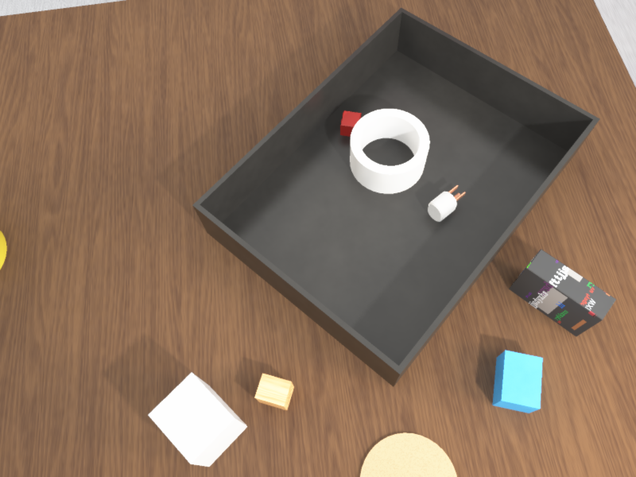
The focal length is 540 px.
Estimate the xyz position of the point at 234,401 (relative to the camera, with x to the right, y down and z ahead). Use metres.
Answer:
(-0.094, 0.182, 0.604)

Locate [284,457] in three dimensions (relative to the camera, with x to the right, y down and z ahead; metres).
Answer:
(-0.036, 0.235, 0.577)

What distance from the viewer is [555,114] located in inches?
27.02

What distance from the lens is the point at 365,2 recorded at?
85.2 cm

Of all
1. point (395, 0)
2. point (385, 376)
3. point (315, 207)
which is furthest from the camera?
point (395, 0)

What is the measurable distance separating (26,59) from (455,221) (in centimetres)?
69.0

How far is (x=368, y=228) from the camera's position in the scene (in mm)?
683

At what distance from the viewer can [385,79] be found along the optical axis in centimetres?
78.2

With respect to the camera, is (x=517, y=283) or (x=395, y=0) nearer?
(x=517, y=283)

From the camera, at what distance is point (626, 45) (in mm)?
1650

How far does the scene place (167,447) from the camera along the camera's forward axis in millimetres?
586

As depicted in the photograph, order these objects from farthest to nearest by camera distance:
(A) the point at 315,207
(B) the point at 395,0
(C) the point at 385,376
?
(B) the point at 395,0
(A) the point at 315,207
(C) the point at 385,376

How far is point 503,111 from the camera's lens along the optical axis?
74.6cm

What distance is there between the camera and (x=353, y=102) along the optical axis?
0.767m

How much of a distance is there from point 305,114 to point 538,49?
1.236 feet

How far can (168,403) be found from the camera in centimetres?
52.7

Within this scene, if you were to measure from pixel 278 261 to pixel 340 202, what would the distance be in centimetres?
11.4

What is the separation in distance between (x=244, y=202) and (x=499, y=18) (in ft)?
1.605

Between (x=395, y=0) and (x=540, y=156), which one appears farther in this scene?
(x=395, y=0)

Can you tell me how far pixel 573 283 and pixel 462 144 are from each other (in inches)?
9.77

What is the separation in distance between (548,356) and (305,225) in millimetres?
325

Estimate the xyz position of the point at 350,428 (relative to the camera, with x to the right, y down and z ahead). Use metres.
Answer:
(0.035, 0.207, 0.586)
